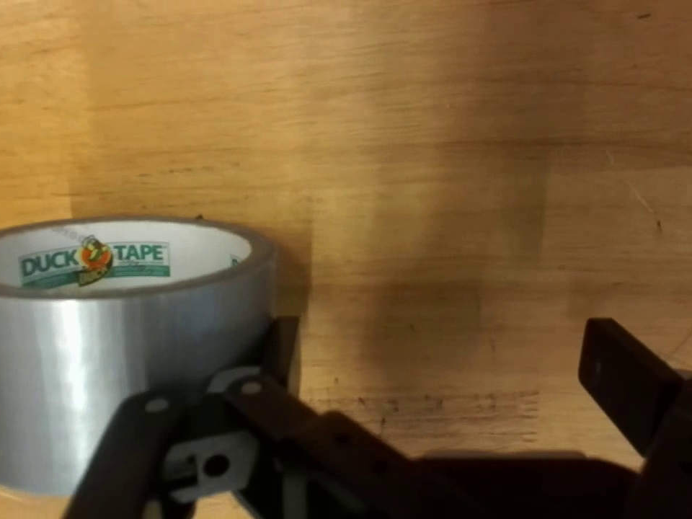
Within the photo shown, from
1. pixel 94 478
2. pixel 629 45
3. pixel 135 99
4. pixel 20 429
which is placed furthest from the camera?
pixel 135 99

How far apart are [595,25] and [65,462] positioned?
188 mm

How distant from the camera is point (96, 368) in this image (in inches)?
4.82

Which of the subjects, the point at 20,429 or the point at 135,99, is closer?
the point at 20,429

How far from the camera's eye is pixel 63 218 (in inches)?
7.95

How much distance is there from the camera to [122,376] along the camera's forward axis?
0.409 feet

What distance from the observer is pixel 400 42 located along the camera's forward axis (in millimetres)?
168

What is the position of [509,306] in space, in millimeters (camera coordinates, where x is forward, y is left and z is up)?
(187, -58, -17)

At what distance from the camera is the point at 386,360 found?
0.656 feet

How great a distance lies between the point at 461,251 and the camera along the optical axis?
18.4 centimetres

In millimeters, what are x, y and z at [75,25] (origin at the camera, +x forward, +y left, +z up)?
(181, 92, 80)

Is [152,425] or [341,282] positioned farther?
[341,282]

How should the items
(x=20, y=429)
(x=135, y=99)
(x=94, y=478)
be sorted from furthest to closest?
(x=135, y=99), (x=20, y=429), (x=94, y=478)

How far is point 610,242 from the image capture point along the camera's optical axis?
17.6cm

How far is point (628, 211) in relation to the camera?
17.3 cm

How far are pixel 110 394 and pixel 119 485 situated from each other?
4.4 centimetres

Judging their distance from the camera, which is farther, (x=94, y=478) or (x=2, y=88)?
(x=2, y=88)

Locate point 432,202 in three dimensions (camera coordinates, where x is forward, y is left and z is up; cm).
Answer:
(18.1, -2.9, 2.0)

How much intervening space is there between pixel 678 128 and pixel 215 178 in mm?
151

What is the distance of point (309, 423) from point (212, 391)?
0.035m

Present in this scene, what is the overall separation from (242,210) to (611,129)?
12.5 cm

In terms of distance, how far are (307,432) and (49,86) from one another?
0.543 ft

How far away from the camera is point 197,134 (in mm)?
186
